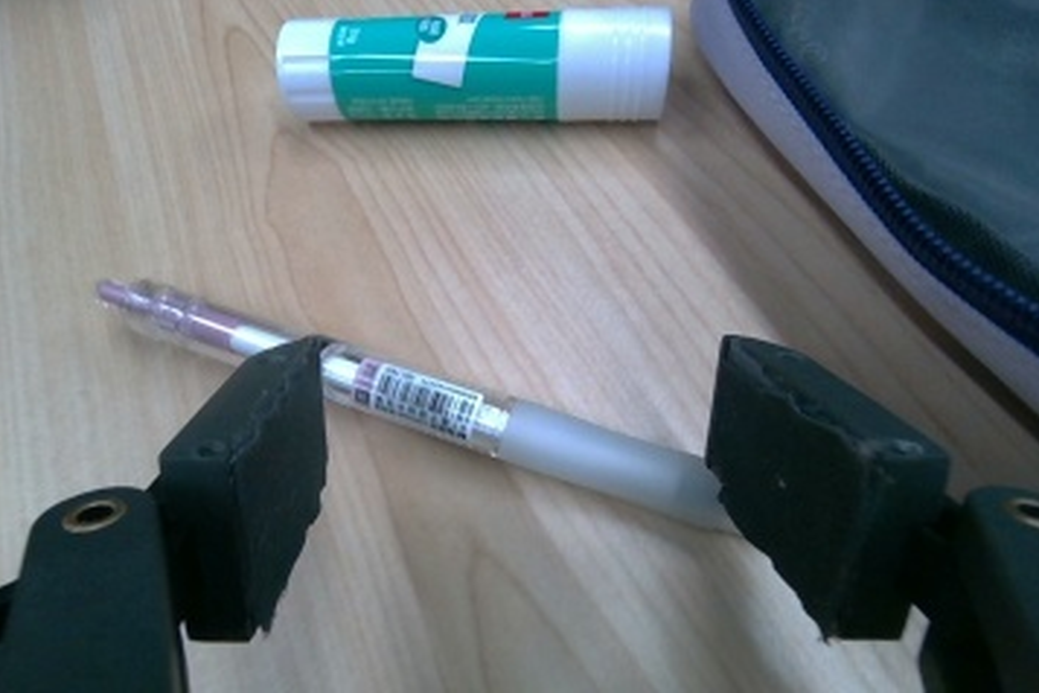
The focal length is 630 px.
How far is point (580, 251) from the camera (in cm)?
14.3
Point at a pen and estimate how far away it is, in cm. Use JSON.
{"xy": [435, 406], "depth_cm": 11.8}
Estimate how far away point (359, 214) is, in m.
0.157
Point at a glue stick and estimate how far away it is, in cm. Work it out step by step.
Position in the image: (475, 65)
Opposite edges: (277, 64), (667, 64)
Span in pixels = 667 − 277 = 390 px
Physical span ≈ 9.4 cm
Distance = focal length × physical span ÷ span in pixels = 630 × 9.4 ÷ 390 = 15.2 cm
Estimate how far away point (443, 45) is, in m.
0.150
